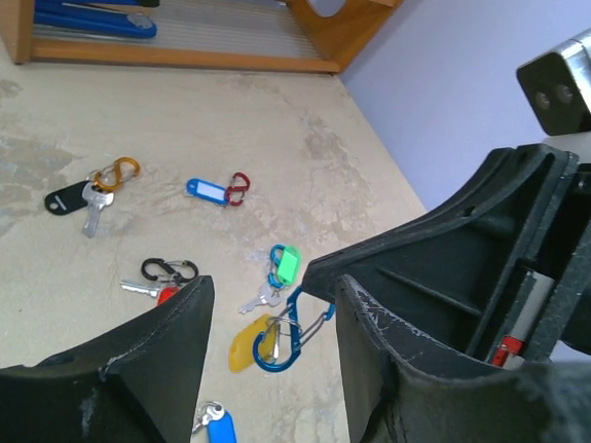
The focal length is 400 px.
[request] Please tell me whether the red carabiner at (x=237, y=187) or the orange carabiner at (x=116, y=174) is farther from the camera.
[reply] the red carabiner
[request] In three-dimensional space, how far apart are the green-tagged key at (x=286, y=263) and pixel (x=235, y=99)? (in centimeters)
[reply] 24.1 cm
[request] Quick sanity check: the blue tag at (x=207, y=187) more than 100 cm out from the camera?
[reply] no
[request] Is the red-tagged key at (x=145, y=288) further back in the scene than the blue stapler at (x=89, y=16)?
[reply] no
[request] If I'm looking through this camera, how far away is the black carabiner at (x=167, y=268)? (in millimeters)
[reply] 357 mm
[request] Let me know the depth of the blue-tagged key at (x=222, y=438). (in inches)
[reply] 12.3 in
